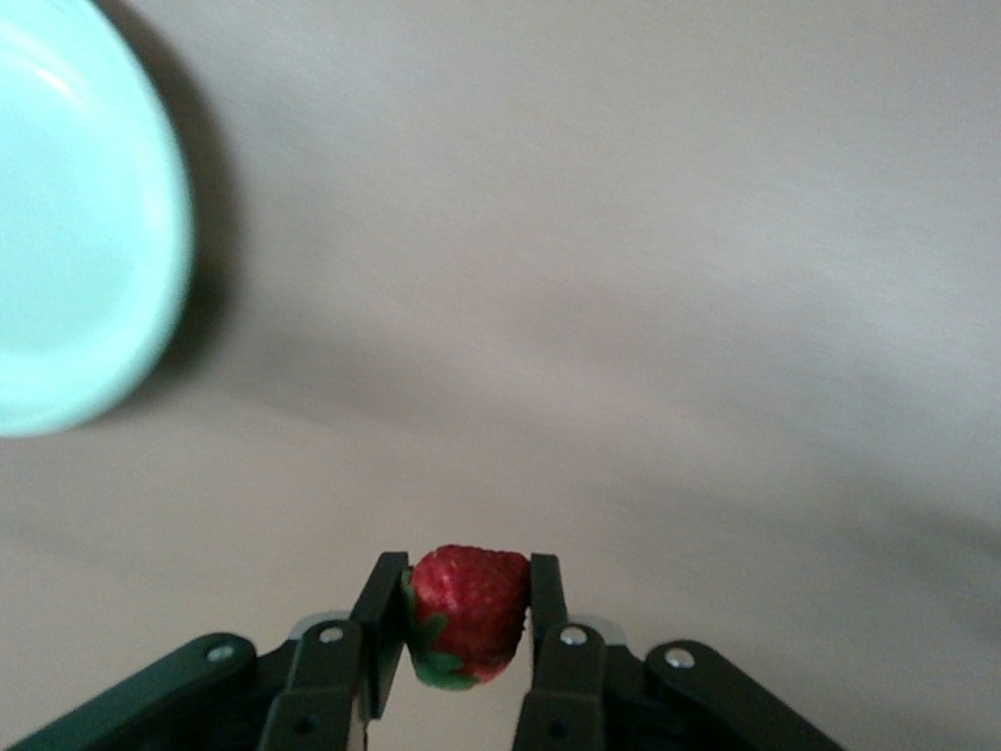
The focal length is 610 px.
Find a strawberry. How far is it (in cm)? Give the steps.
Pixel: (466, 610)
Opposite edges: (466, 546), (466, 689)
Apparent span = 689 - 546 = 143 px
Real span ≈ 3.2 cm
Distance from the camera = focal length × real span / apparent span = 610 × 3.2 / 143 = 13.7 cm
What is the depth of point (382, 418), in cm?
27.7
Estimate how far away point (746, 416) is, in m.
0.271
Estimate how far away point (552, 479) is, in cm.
28.3
